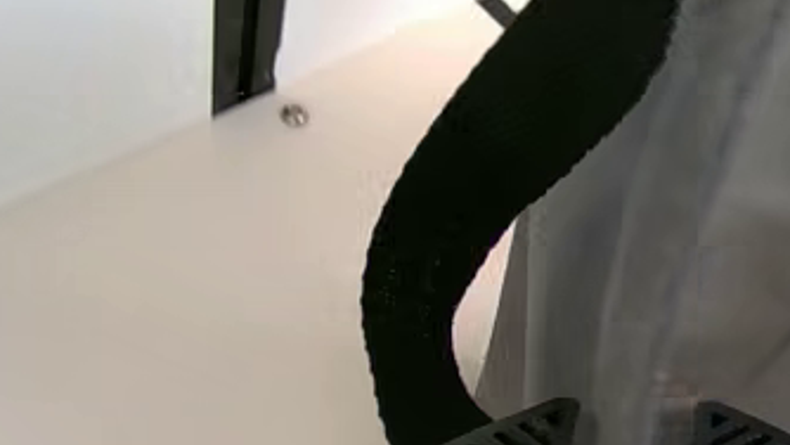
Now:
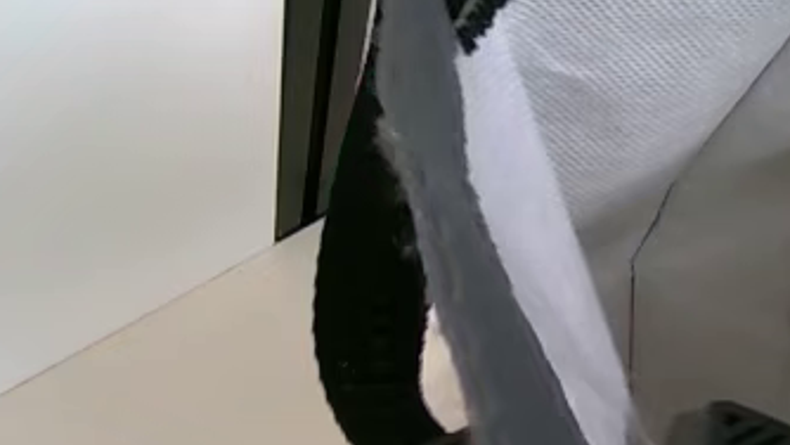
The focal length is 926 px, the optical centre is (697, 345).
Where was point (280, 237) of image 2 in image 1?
[217, 111]
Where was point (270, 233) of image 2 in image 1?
[209, 105]
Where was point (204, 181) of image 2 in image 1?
[145, 40]
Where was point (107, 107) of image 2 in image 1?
out of view
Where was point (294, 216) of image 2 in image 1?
[232, 91]
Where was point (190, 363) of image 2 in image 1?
[132, 219]
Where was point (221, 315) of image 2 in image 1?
[162, 179]
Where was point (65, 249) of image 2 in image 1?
[13, 91]
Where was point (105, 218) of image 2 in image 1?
[51, 65]
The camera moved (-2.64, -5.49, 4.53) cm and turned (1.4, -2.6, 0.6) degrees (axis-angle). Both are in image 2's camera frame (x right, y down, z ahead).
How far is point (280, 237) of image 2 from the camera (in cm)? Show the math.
Match in image 1: (217, 111)
Lens distortion: small
Without the rotation = (217, 111) rotated by (-1.4, 2.6, -0.6) degrees = (269, 144)
Parallax in y = 144 - 237 = -93 px
Pixels from centre = 144 - 345 = -201 px
Depth = (focal length * move down - pixels from centre * move ahead) / parallax = (926 * (-5.49) - (-201) * 4.53) / (-93) = (-5083.74 - (-910.53)) / (-93) = -4173.21 / (-93) = 44.9 cm
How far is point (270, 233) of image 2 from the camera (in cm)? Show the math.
Match in image 1: (209, 105)
Lens distortion: small
Without the rotation = (209, 105) rotated by (-1.4, 2.6, -0.6) degrees = (262, 139)
Parallax in y = 139 - 233 = -94 px
Pixels from centre = 139 - 345 = -206 px
Depth = (focal length * move down - pixels from centre * move ahead) / parallax = (926 * (-5.49) - (-206) * 4.53) / (-94) = (-5083.74 - (-933.18)) / (-94) = -4150.56 / (-94) = 44.2 cm
